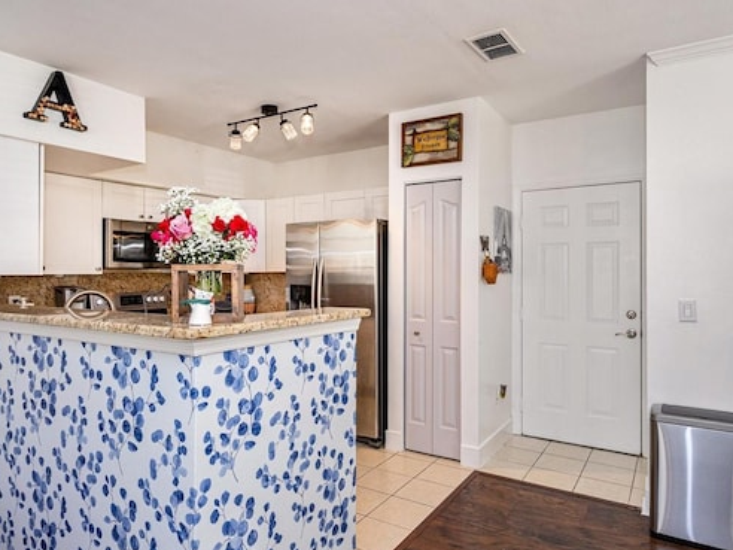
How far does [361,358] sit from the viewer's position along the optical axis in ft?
13.4

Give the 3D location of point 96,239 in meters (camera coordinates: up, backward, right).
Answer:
(0.28, -3.95, -2.09)

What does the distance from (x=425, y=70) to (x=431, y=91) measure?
1.21ft

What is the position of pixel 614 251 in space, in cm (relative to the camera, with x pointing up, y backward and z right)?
(18, -397, 187)

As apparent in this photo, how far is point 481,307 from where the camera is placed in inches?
147

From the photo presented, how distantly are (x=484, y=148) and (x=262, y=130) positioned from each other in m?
1.85

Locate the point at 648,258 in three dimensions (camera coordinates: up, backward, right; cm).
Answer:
(9, -297, 159)

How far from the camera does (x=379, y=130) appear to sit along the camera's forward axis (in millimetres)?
4392

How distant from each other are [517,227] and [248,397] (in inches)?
125

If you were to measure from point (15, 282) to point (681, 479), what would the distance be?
4.32m

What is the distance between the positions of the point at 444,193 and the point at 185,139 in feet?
8.10

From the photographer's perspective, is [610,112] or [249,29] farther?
[610,112]

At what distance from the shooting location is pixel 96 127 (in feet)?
10.5

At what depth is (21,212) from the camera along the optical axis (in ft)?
9.39

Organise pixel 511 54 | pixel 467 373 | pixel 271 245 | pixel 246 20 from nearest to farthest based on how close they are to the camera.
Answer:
pixel 246 20 → pixel 511 54 → pixel 467 373 → pixel 271 245

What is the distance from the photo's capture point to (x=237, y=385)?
1.67m

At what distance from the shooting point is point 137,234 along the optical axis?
422 centimetres

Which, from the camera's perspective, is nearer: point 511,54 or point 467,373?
point 511,54

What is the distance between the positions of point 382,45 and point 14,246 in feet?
7.56

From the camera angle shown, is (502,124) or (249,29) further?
(502,124)

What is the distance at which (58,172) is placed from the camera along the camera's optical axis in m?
3.67

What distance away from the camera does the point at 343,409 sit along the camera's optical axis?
86.0 inches

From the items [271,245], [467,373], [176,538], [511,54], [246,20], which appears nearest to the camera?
[176,538]
